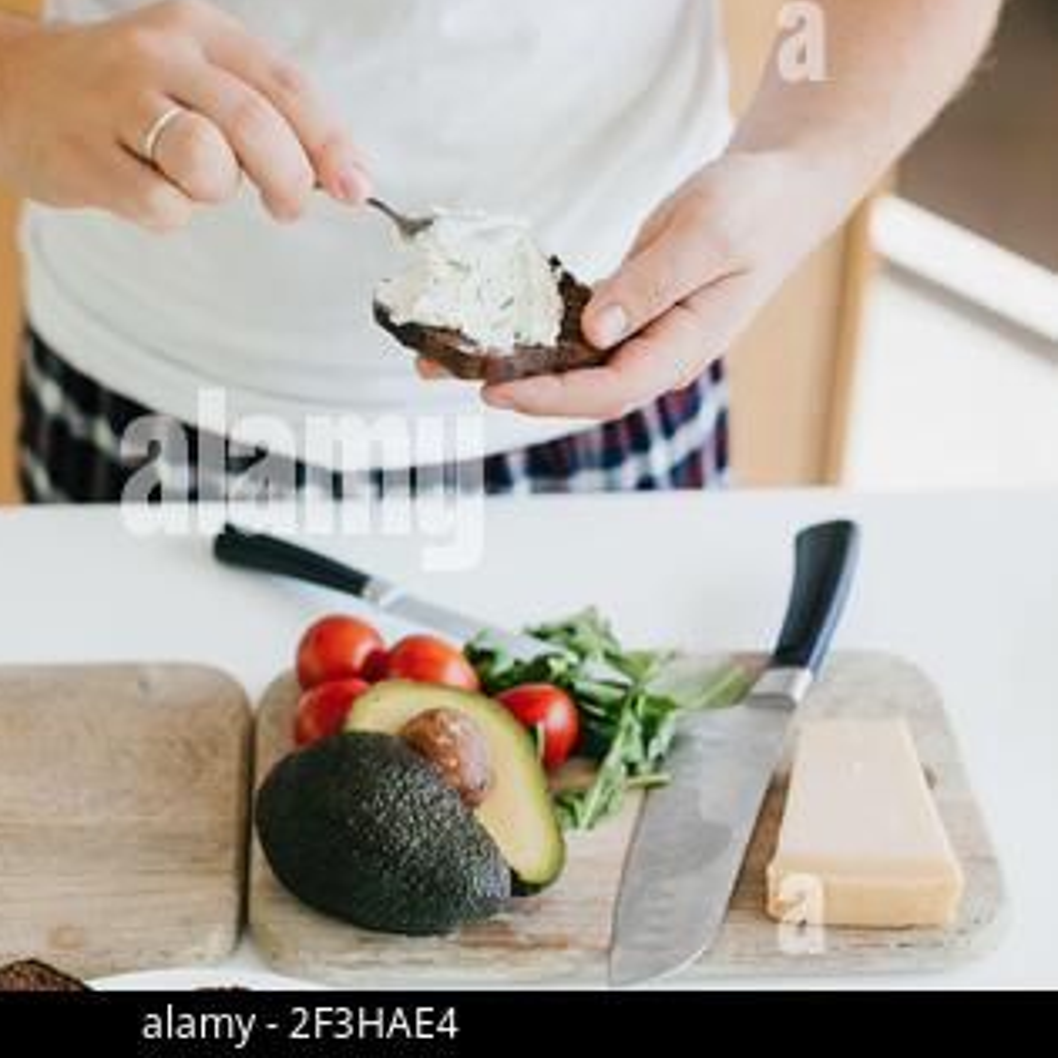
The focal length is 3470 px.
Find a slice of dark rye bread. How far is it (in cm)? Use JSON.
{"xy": [505, 361], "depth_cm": 163.9}
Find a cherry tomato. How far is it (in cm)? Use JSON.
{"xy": [334, 649], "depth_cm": 167.5}
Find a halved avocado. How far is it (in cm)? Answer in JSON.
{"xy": [508, 774], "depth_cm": 159.7}
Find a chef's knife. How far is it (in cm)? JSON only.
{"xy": [723, 780], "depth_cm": 162.0}
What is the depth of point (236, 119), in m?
1.539
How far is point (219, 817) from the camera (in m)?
1.624
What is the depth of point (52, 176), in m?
1.601
